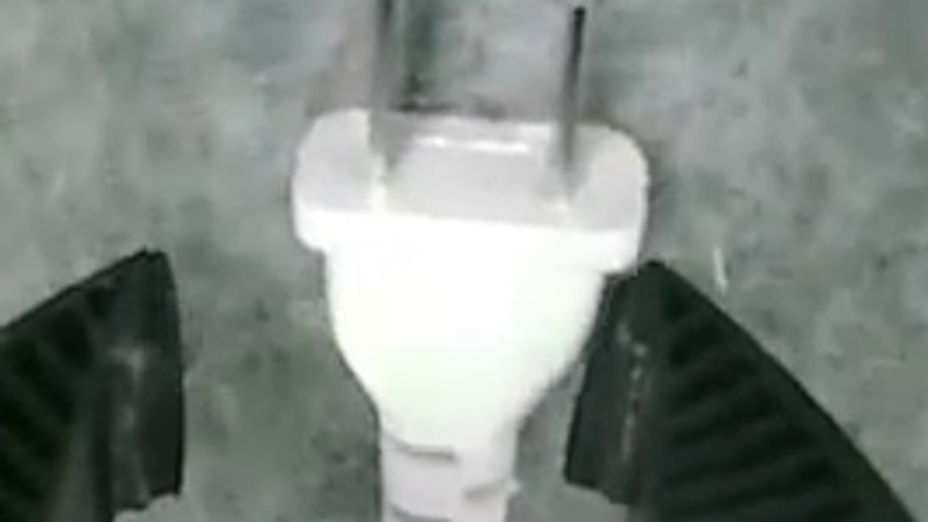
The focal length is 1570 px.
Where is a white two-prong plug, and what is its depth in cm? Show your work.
Location: (471, 232)
Edges: (297, 203), (585, 339)
Size in pixels = √((585 − 297)² + (339 − 203)²) = 318 px
Real size ≈ 2.3 cm
Depth = focal length × real size ÷ size in pixels = 1570 × 2.3 ÷ 318 = 11.4 cm
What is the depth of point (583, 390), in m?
0.120
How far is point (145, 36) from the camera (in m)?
0.116
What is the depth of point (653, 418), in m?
0.105
